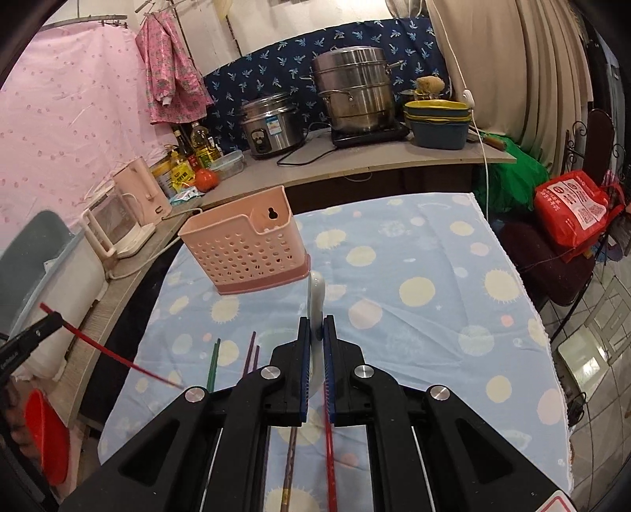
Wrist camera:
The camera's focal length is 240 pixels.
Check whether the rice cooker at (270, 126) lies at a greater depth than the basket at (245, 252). yes
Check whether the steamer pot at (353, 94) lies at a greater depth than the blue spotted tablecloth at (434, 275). yes
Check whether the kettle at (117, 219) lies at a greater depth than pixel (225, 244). yes
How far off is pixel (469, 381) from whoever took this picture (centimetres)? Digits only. 21.2
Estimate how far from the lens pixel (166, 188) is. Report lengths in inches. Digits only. 34.8
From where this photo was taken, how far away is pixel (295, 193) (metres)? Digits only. 0.799
